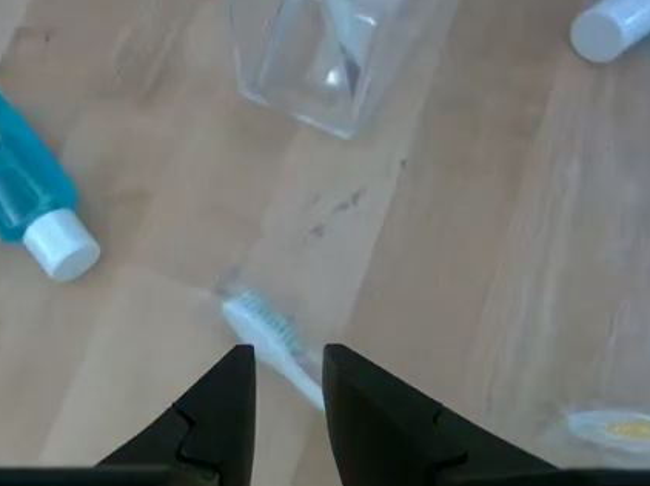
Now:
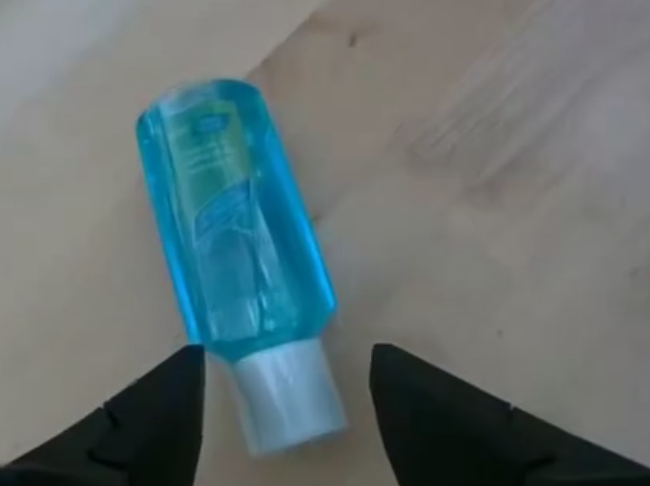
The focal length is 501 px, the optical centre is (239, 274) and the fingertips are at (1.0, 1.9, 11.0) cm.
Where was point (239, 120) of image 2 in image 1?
out of view
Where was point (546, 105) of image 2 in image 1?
[166, 39]
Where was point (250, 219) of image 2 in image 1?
[7, 160]
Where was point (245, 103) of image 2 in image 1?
out of view
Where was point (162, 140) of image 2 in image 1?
out of view
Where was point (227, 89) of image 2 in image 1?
out of view
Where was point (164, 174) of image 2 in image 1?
out of view
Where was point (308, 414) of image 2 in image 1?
[66, 243]
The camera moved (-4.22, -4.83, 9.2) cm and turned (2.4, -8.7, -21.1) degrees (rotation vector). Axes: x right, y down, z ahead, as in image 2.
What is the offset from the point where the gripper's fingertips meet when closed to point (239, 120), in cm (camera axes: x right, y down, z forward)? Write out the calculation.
Match in image 1: out of view, so can't triangulate
Depth: about 11.8 cm
Right of the camera = (x - centre x) * depth / focal length = (239 - 239) * 11.8 / 501 = 0.0 cm
Down from the camera = (y - centre y) * depth / focal length = (120 - 274) * 11.8 / 501 = -3.6 cm
From the fingertips = (right, down, depth) - fingertips = (0.0, -3.6, 11.8) - (1.0, 1.9, 11.0) = (-1.0, -5.5, 0.8) cm
Between the fingers? no
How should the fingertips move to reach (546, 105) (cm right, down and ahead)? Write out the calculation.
Match in image 1: (166, 39)
Lens distortion: small
Corrected for the turn = (166, 39) rotated by (-2.4, 8.7, 21.1) degrees = (326, 67)
Parallax in x = 326 - 546 = -220 px
Pixels from centre = 326 - 239 = 87 px
Depth = (focal length * move right - pixels from centre * move ahead) / parallax = (501 * (-4.22) - 87 * 9.2) / (-220) = (-2114.22 - 800.4) / (-220) = -2914.62 / (-220) = 13.2 cm
Right of the camera = (x - centre x) * depth / focal length = (546 - 239) * 13.2 / 501 = 8.1 cm
Down from the camera = (y - centre y) * depth / focal length = (105 - 274) * 13.2 / 501 = -4.5 cm
From the fingertips = (right, down, depth) - fingertips = (8.1, -4.5, 13.2) - (1.0, 1.9, 11.0) = (7.1, -6.4, 2.2) cm
Between the fingers? no
